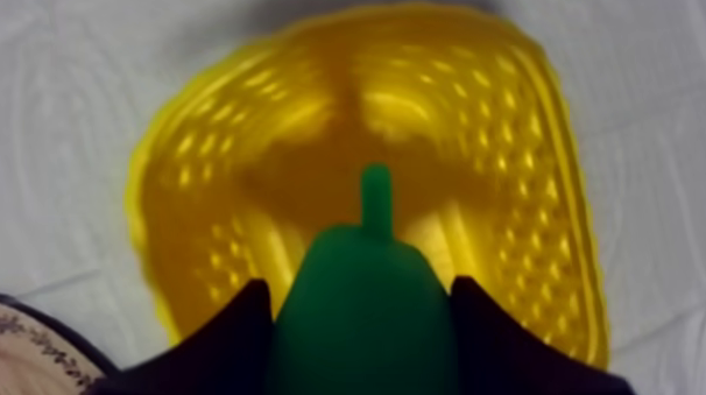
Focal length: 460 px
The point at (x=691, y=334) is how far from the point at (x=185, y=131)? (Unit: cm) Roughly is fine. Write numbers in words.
thirty-nine centimetres

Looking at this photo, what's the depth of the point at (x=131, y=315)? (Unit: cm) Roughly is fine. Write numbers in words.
twenty-eight centimetres

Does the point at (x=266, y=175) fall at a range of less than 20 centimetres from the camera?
no

